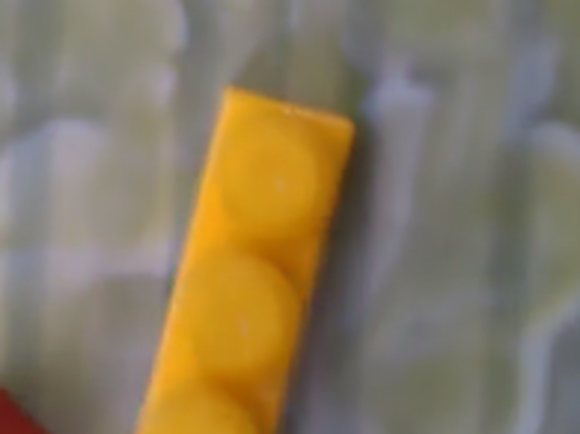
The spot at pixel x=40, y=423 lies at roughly 34 centimeters from the camera.
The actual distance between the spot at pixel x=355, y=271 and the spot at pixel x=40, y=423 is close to 9 centimeters.
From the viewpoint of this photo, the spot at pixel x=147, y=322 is 33 centimeters away.
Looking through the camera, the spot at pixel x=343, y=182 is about 33 centimeters away.
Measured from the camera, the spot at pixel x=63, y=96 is 33 centimeters away.
